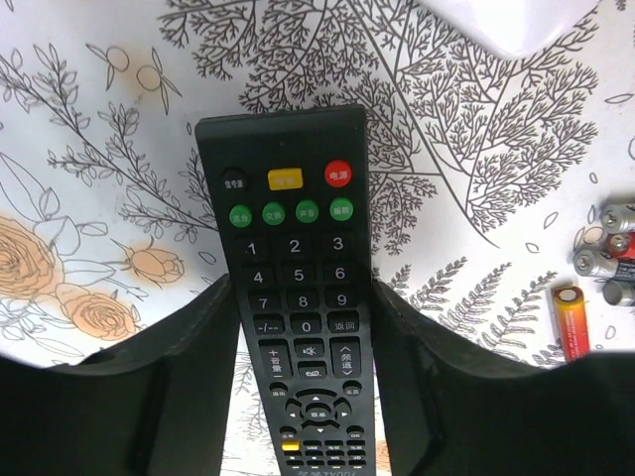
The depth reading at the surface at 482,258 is 15 cm.
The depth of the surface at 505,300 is 16 cm.
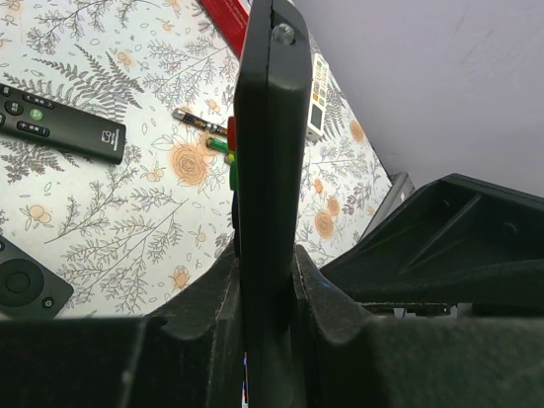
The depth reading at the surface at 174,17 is 44 cm.
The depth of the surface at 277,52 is 7 cm.
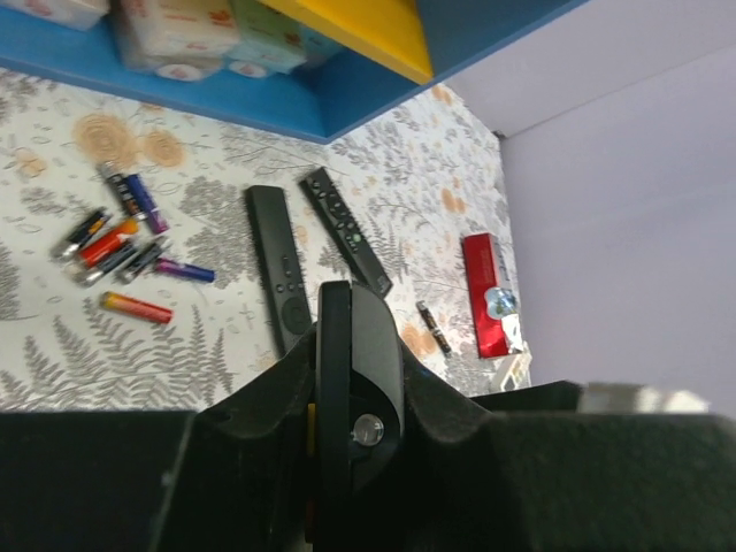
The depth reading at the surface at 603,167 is 84 cm.
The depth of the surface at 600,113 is 86 cm.
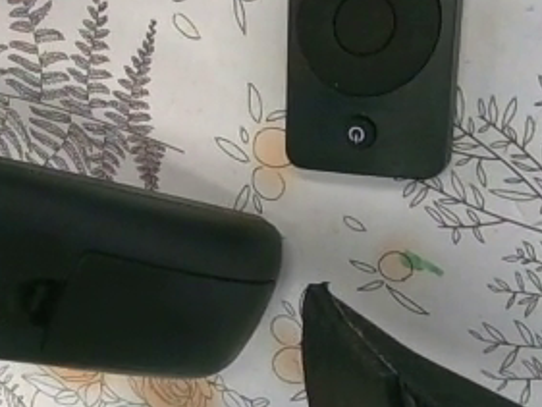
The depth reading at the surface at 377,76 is 17 cm.
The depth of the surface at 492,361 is 19 cm.
